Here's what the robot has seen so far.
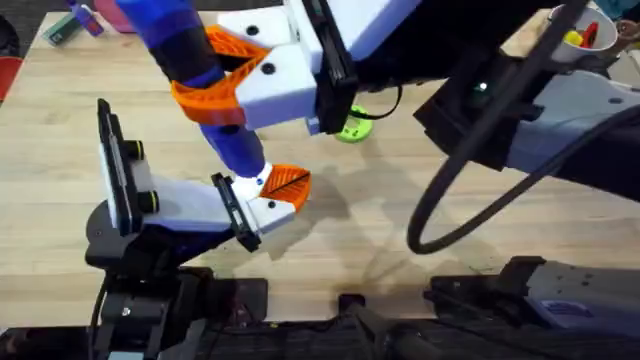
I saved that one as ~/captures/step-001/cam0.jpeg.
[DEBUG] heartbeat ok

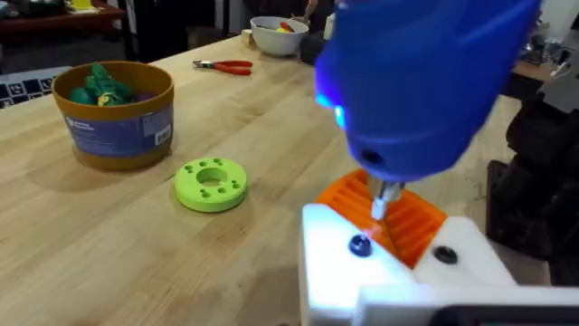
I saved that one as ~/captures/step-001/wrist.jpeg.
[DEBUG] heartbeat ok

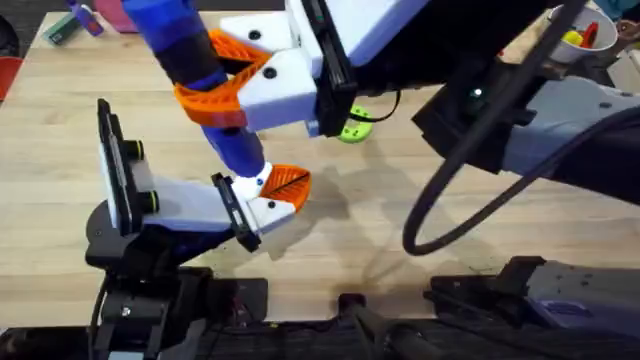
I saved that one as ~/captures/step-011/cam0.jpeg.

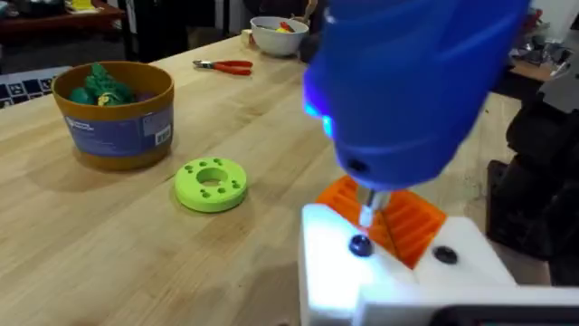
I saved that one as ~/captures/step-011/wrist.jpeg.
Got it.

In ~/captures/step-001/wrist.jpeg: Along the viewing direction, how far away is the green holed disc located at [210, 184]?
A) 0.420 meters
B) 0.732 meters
A) 0.420 meters
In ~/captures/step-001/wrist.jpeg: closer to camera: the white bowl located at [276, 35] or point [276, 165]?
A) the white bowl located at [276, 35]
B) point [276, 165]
B) point [276, 165]
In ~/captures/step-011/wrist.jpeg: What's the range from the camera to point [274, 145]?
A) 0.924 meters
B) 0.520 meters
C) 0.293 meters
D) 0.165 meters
B) 0.520 meters
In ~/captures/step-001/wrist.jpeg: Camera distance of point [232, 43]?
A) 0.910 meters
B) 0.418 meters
A) 0.910 meters
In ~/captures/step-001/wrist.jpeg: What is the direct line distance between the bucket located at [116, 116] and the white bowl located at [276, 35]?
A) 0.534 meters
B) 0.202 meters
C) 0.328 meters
A) 0.534 meters
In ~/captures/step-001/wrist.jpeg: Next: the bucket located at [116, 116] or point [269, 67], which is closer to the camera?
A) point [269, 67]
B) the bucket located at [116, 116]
B) the bucket located at [116, 116]
